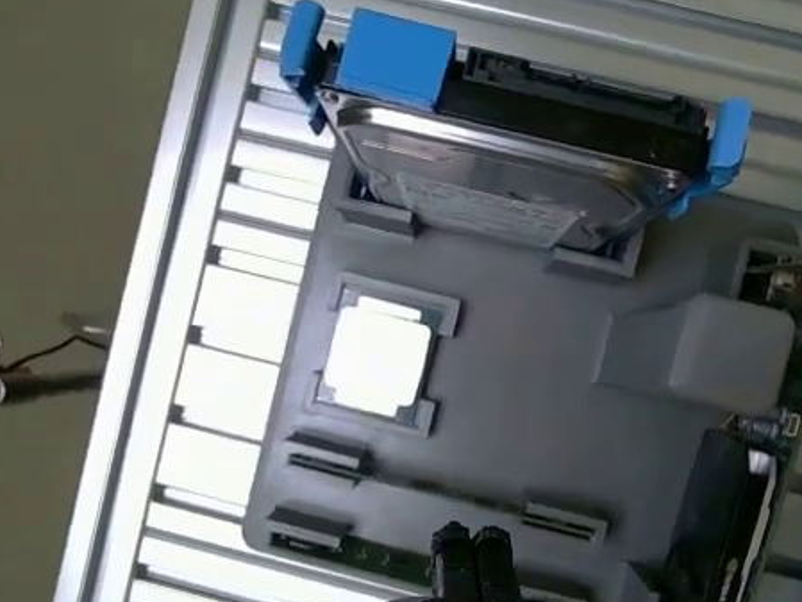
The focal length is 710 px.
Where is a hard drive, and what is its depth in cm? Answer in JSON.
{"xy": [499, 147], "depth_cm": 17.9}
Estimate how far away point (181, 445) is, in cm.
34.0
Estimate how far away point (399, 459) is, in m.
0.325
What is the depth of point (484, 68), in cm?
17.7
